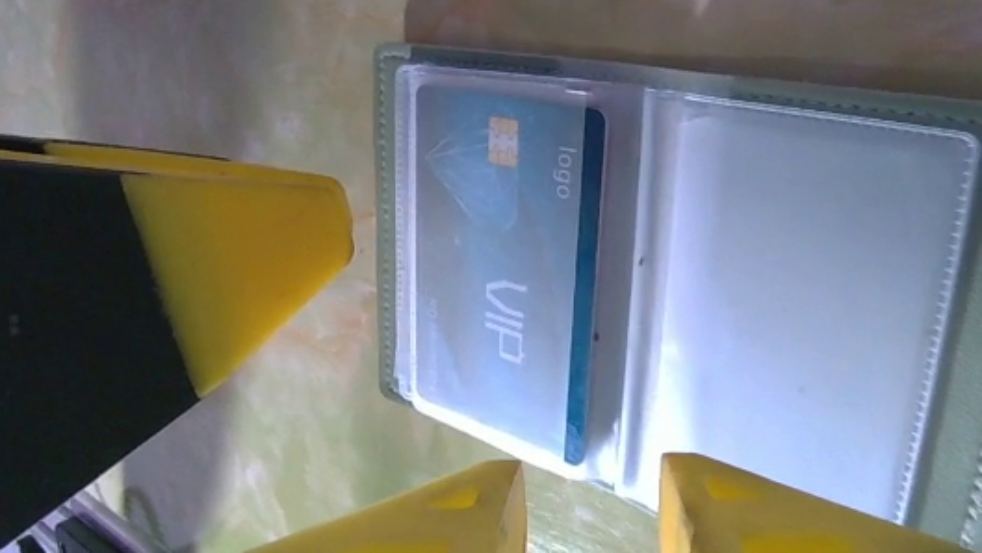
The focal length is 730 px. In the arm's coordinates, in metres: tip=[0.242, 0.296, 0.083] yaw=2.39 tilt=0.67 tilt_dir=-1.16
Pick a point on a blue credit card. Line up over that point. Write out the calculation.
Blue credit card: pixel (509, 273)
Where the gripper would land: (774, 345)
Offset right in the image ≈ -0.063 m
Offset up in the image ≈ 0.007 m
Image right, in the arm's axes = (cos(yaw), sin(yaw)) = (cos(2.39), sin(2.39)) = (-0.731, 0.683)
Image up, in the arm's axes = (-sin(yaw), cos(yaw)) = (-0.683, -0.731)
Move = offset right × image right + offset up × image up = -0.063 × (-0.731, 0.683) + 0.007 × (-0.683, -0.731) = (0.041, -0.048) m
New position = tip + move = (0.242, 0.296) + (0.041, -0.048) = (0.283, 0.248) m
Distance to move = √(0.041² + (-0.048)²) = 0.063 m
Already lined up (within 0.02 m)? 0.063 ≥ 0.02, so no
